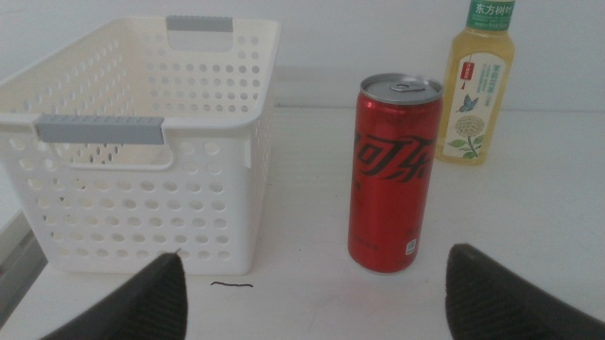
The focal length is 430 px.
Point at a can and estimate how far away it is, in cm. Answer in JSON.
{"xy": [392, 175], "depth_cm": 28.6}
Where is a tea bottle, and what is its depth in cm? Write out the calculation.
Location: (480, 90)
Opposite edges: (447, 75), (505, 85)
Span in pixels = √((505 − 447)² + (85 − 75)²) = 59 px
True span ≈ 5.7 cm
Distance from the camera = focal length × true span ÷ span in pixels = 430 × 5.7 ÷ 59 = 41.5 cm
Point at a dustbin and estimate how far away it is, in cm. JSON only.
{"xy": [124, 203], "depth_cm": 28.4}
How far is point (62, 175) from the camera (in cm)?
27.0
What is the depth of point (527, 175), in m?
0.473
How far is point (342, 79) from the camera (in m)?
0.617
